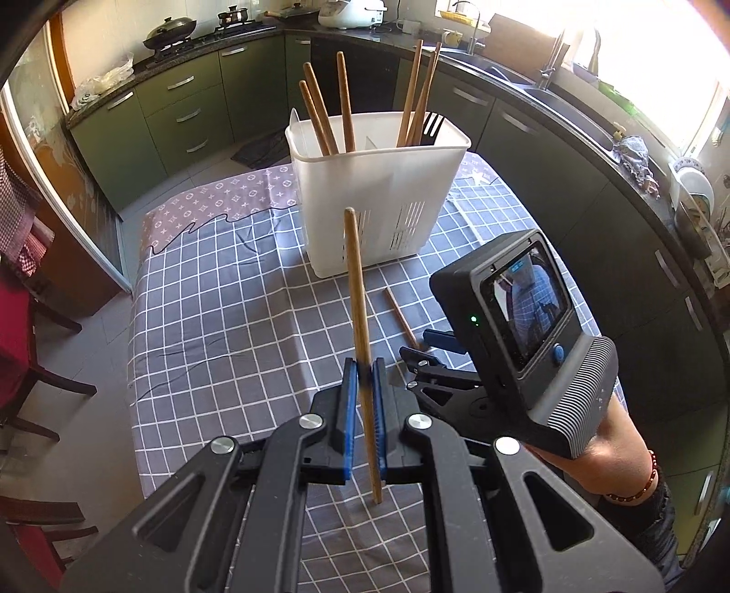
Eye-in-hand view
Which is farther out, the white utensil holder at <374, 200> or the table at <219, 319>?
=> the table
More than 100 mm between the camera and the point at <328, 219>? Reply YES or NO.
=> YES
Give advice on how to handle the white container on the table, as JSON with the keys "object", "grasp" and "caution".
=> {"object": "white container", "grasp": "hold it firmly by its side walls", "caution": "keep it upright so its contents do not fall out"}
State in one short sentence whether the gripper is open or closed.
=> The gripper is closed on a wooden stick.
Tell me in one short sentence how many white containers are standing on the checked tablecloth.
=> There is one white container on the tablecloth.
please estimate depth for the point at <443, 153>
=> 190 mm
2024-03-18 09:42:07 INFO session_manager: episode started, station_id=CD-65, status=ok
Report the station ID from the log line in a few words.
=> Station ID CD-65
